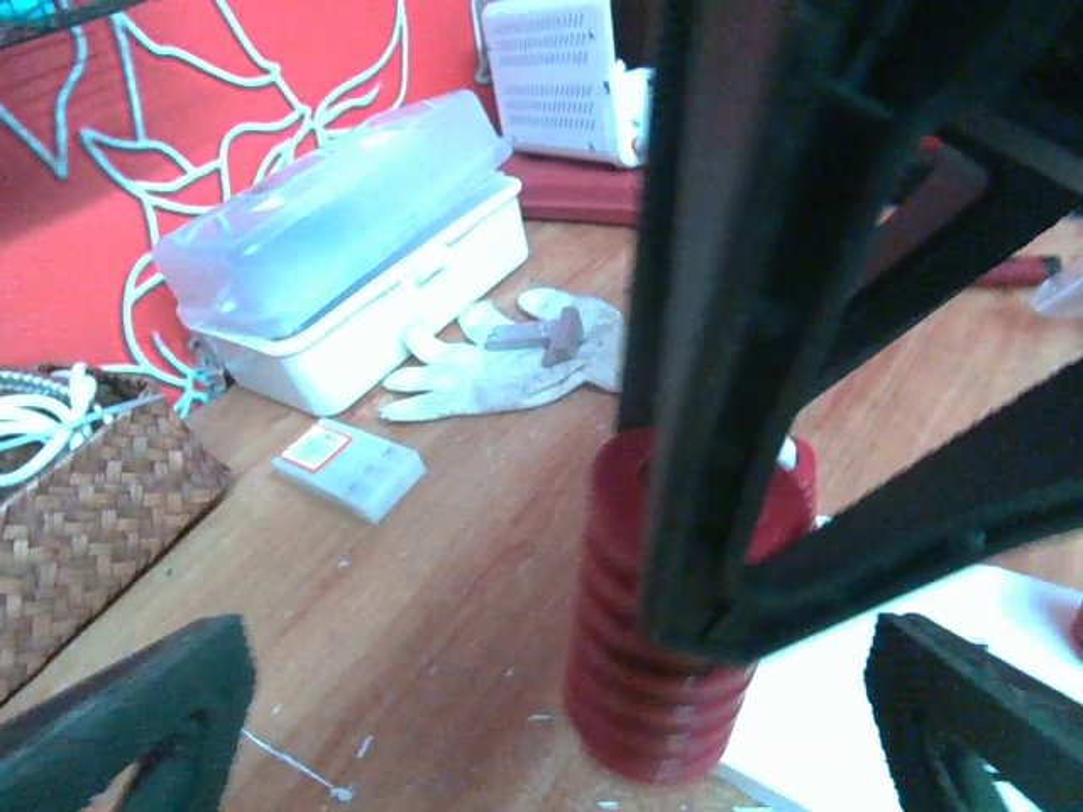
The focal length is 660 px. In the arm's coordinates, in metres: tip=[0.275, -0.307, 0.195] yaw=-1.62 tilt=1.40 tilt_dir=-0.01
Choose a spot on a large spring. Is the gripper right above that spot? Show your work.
Large spring: at (660, 675)
Going straight down, the gripper lands at: (564, 662)
Error right in the picture: about 0.013 m
Error up in the picture: about -0.007 m
Picture right, in the arm's axes = (cos(yaw), sin(yaw)) = (cos(-1.62), sin(-1.62)) = (-0.049, -0.999)
Picture up, in the arm's axes = (-sin(yaw), cos(yaw)) = (0.999, -0.049)
Move = error right * picture right + error up * picture up = 0.013 * (-0.049, -0.999) + (-0.007) * (0.999, -0.049) = (-0.008, -0.013) m
New position = tip + move = (0.275, -0.307) + (-0.008, -0.013) = (0.267, -0.320) m
Distance to move = sqrt((-0.008)^2 + (-0.013)^2) = 0.015 m
Lined up (within 0.02 m)? 0.015 < 0.02, so yes
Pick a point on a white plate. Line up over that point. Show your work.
White plate: at (1017, 609)
Going straight down, the gripper lands at: (564, 662)
Error right in the picture: about 0.138 m
Error up in the picture: about 0.100 m
Picture right, in the arm's axes = (cos(yaw), sin(yaw)) = (cos(-1.62), sin(-1.62)) = (-0.049, -0.999)
Picture up, in the arm's axes = (-sin(yaw), cos(yaw)) = (0.999, -0.049)
Move = error right * picture right + error up * picture up = 0.138 * (-0.049, -0.999) + 0.100 * (0.999, -0.049) = (0.093, -0.143) m
New position = tip + move = (0.275, -0.307) + (0.093, -0.143) = (0.368, -0.450) m
Distance to move = sqrt(0.093^2 + (-0.143)^2) = 0.171 m
Lined up before the move (within 0.02 m)? 0.171 >= 0.02, so no
